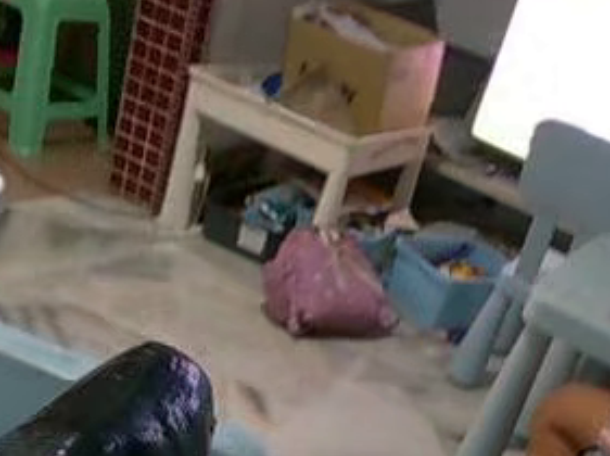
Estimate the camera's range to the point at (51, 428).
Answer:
It's 3.0 inches away.
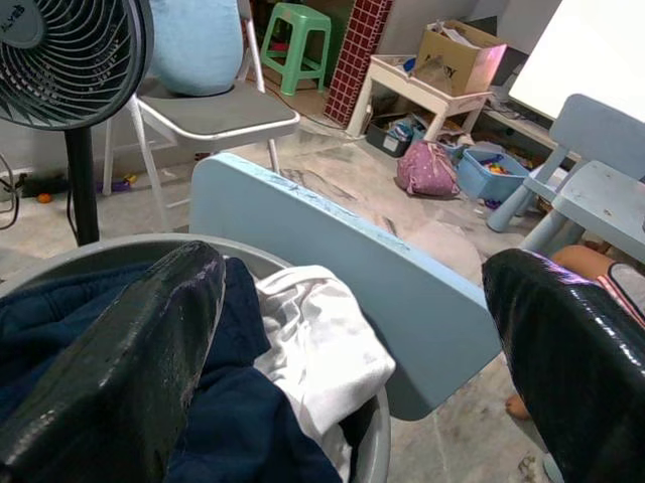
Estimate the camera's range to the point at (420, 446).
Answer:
It's 38.7 inches away.
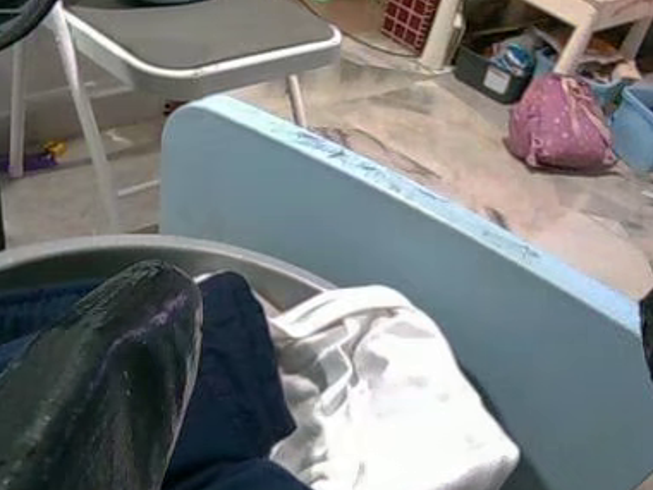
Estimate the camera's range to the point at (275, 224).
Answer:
It's 18.8 inches away.
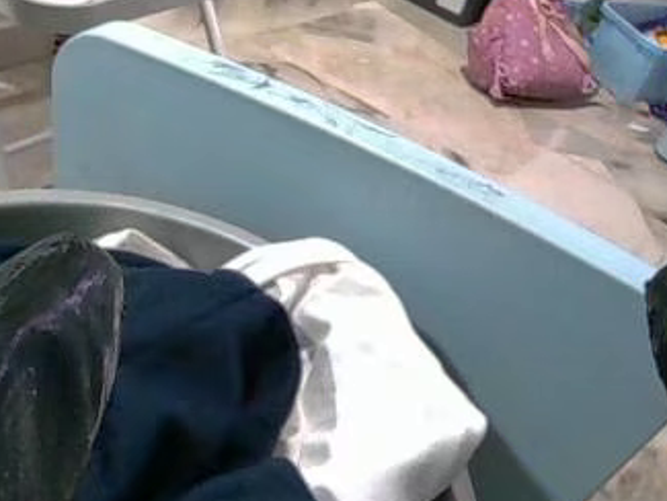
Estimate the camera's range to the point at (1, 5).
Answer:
It's 38.1 inches away.
